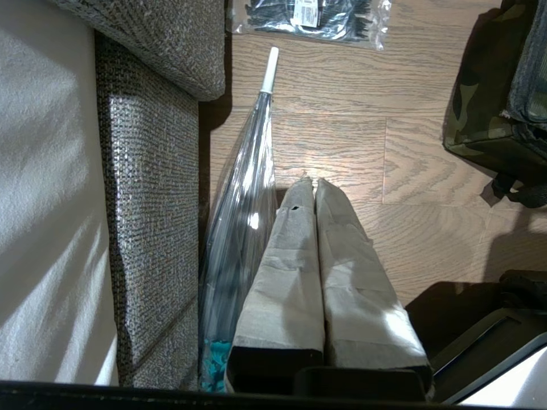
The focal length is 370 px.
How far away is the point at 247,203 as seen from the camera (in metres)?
0.540

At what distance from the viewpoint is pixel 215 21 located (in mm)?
379

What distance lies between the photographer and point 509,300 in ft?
1.683

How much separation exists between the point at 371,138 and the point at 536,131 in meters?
0.216

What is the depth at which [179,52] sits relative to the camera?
0.924ft

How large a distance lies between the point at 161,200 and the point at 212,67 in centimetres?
15.3

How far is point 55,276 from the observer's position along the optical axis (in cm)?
19.0

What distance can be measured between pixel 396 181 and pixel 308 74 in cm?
21.0

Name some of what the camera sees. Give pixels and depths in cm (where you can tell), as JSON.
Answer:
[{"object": "clear folded umbrella", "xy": [247, 188]}, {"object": "grey woven sofa", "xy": [152, 188], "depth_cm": 30.3}]

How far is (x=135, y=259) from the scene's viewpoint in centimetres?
27.9

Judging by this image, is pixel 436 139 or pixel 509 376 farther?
pixel 436 139

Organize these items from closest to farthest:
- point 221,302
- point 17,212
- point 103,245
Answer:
point 17,212 < point 103,245 < point 221,302

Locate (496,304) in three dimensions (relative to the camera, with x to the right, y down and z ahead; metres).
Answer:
(0.350, 0.156, 0.570)

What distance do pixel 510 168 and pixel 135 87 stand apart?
483 mm

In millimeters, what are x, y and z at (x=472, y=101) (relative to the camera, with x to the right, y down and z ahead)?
(266, -139, 492)

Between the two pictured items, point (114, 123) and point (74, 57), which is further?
point (114, 123)

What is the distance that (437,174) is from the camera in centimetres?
56.1

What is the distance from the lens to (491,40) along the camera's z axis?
0.479 metres
